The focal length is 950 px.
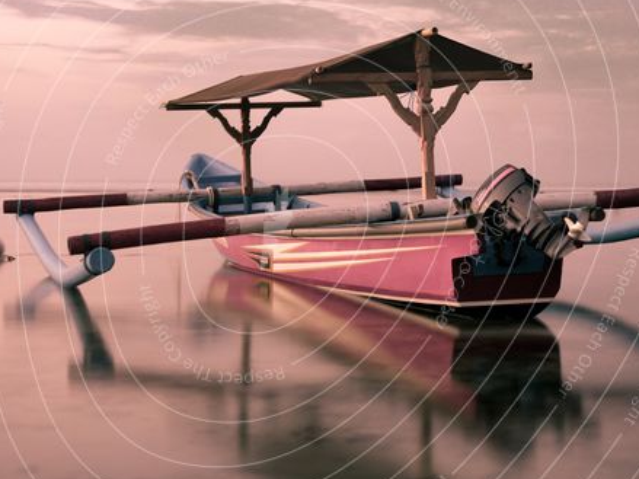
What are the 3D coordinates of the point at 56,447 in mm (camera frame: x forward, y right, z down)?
(8830, -2484, 1963)

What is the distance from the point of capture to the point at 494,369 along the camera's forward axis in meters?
12.2

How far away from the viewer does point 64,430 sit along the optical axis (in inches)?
372

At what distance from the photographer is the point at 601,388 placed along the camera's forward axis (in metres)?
11.2

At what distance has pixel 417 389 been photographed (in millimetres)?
11157

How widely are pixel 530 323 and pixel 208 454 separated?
8222mm

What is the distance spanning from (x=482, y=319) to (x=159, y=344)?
5272 millimetres

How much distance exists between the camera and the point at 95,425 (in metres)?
9.61

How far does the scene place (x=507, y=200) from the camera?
13971 millimetres

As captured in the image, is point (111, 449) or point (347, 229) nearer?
point (111, 449)

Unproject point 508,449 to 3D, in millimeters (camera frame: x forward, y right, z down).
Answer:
(8747, 1727, 1918)

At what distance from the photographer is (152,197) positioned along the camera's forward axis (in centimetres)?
2544

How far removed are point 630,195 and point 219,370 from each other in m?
8.29

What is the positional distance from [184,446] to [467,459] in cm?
262

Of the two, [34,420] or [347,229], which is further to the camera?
[347,229]

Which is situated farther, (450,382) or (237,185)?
(237,185)

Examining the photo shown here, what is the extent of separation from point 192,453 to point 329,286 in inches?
423

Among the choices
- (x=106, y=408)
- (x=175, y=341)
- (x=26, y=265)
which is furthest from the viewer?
(x=26, y=265)

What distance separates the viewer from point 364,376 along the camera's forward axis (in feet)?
38.9

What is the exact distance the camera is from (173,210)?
62458mm

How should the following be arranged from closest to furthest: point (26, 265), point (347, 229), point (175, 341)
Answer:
point (175, 341)
point (347, 229)
point (26, 265)

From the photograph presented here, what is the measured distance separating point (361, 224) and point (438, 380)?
17.6ft

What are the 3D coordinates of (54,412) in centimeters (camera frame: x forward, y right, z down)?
(1014, -287, 187)
